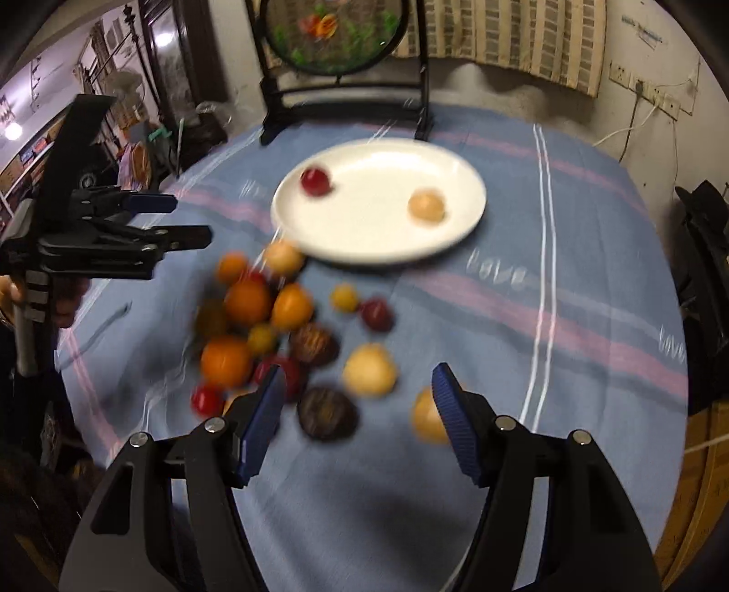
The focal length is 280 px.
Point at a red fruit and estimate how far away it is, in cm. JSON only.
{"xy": [315, 179], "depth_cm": 32.6}
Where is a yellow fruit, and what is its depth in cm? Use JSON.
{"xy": [345, 298], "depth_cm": 24.0}
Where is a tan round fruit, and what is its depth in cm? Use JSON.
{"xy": [370, 370], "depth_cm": 18.5}
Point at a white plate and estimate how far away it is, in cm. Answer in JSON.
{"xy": [363, 222], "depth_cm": 31.2}
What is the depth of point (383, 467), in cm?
17.0
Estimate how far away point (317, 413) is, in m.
0.18
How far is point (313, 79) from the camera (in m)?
1.02
